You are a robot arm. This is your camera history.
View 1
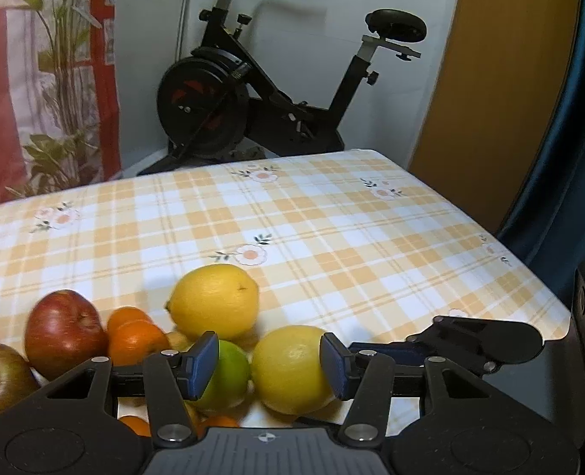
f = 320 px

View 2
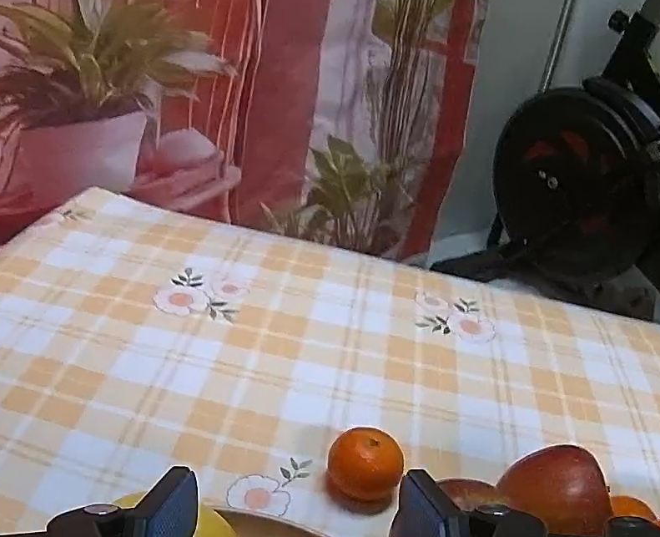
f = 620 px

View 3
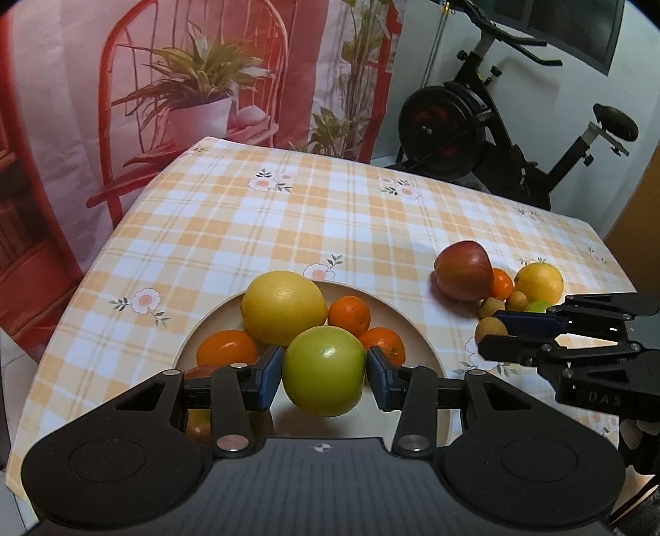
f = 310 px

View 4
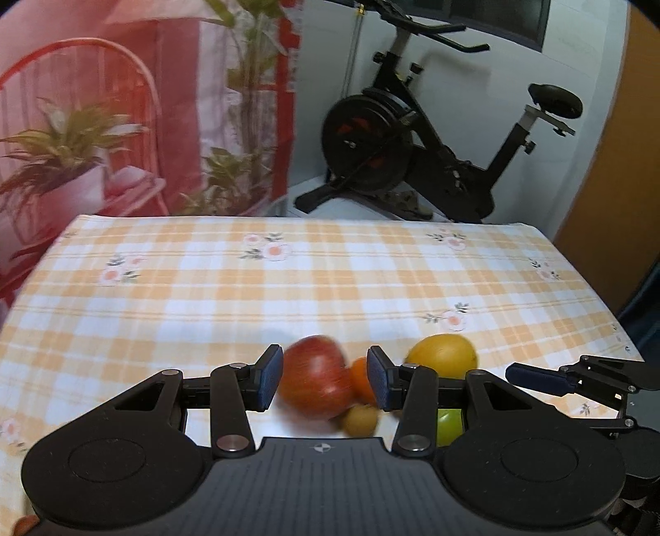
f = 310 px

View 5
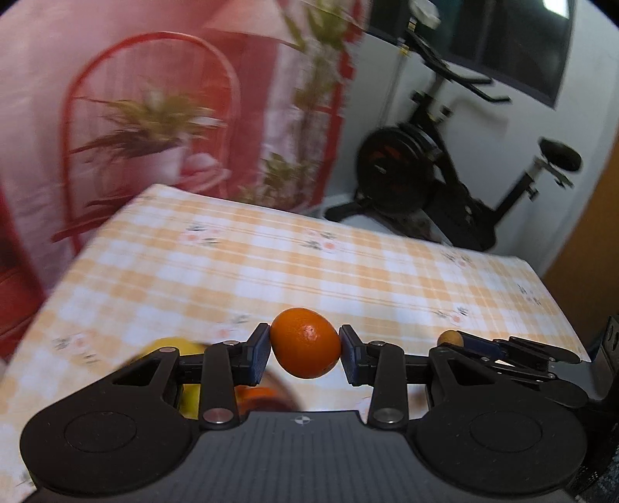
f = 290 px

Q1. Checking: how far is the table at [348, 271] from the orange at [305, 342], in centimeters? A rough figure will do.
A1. Approximately 29 cm

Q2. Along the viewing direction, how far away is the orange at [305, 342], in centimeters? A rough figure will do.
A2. Approximately 13 cm

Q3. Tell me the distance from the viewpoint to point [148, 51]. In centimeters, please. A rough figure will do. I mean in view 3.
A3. Approximately 32 cm

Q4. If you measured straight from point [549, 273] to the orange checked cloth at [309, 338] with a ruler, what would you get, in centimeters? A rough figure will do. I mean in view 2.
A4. Approximately 123 cm

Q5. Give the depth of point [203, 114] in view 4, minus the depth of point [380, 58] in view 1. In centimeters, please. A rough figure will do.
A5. -54 cm

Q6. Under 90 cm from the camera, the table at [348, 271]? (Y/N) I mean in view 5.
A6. Y

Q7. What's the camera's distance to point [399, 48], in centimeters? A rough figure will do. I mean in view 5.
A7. Approximately 125 cm

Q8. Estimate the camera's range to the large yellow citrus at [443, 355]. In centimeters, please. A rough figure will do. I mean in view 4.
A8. Approximately 22 cm

